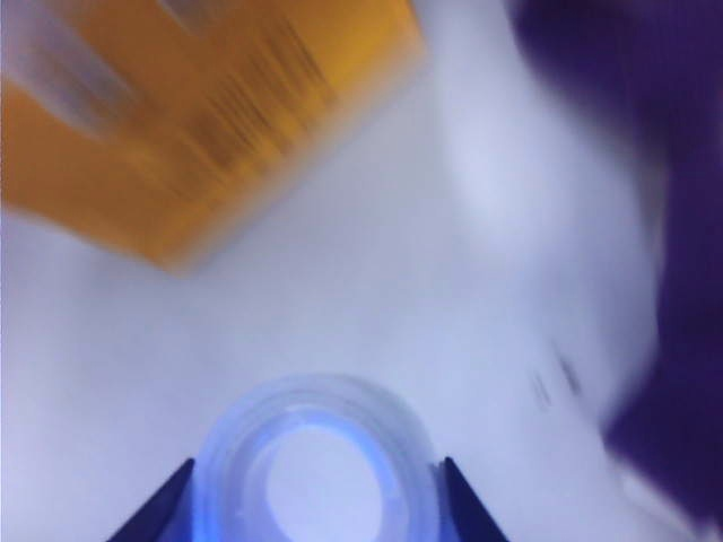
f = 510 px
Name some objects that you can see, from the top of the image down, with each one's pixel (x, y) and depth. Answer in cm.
- dark purple object: [655, 64], 13.2 cm
- orange box: [146, 129], 17.2 cm

